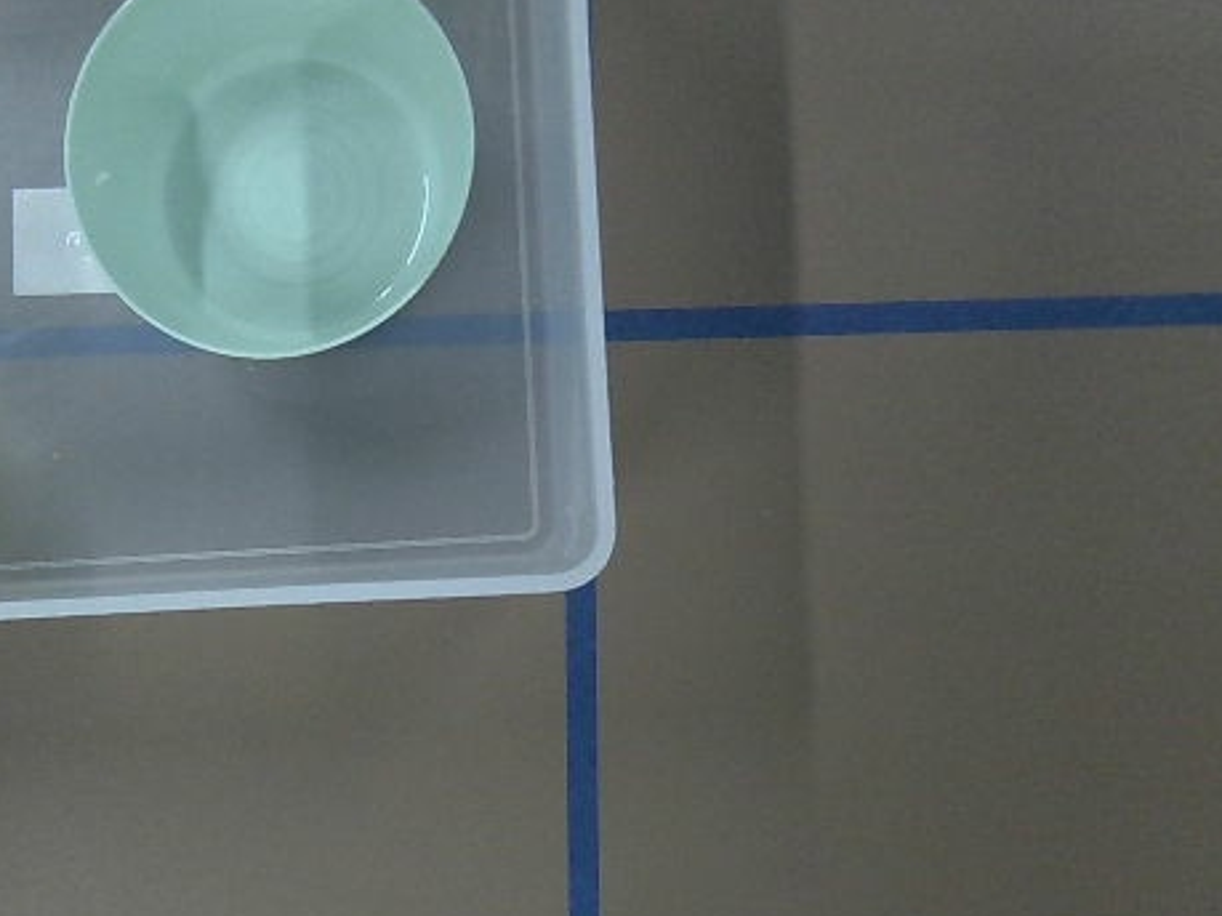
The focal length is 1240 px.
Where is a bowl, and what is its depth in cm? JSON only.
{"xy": [267, 134], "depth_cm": 40.3}
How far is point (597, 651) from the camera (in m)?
0.40
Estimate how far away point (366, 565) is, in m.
0.40
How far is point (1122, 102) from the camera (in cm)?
38.9
